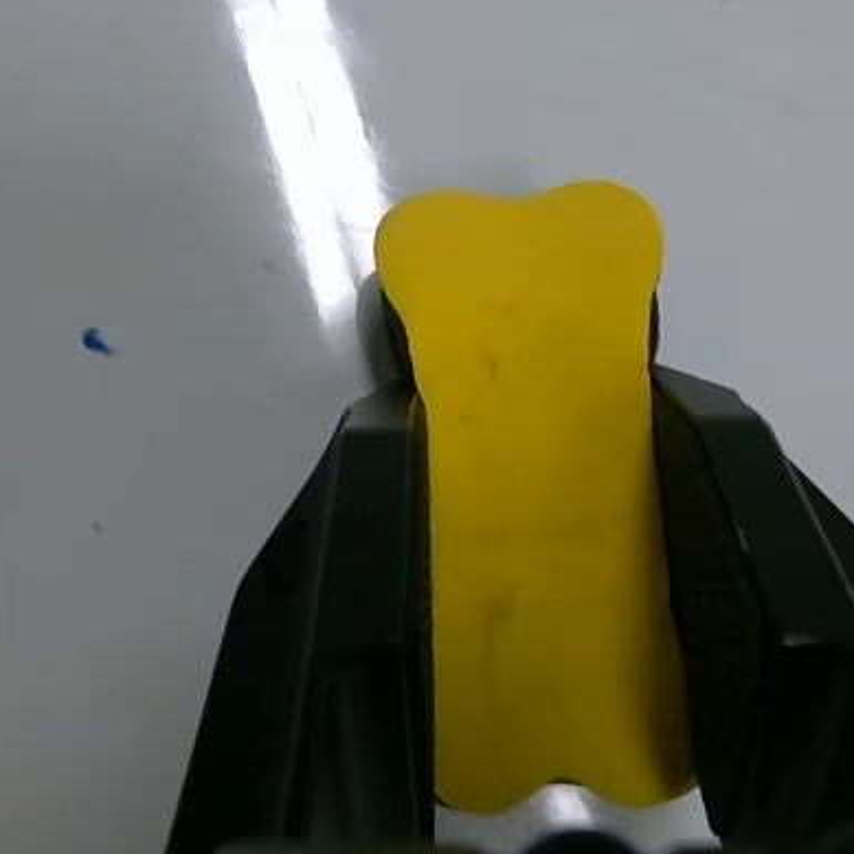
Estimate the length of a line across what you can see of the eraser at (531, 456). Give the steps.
Actual size ≈ 6.1 cm
Endpoints: (517, 197), (549, 782)
Apparent size = √((549 - 517)² + (782 - 197)²) = 586 px
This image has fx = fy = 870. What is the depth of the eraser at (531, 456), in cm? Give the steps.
Distance from the camera = focal length × actual size / apparent size = 870 × 6.1 / 586 = 9.1 cm
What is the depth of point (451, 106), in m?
0.126
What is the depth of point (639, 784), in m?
0.079
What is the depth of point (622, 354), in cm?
9.3
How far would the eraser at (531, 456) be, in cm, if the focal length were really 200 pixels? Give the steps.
Distance from the camera = focal length × actual size / apparent size = 200 × 6.1 / 586 = 2.1 cm
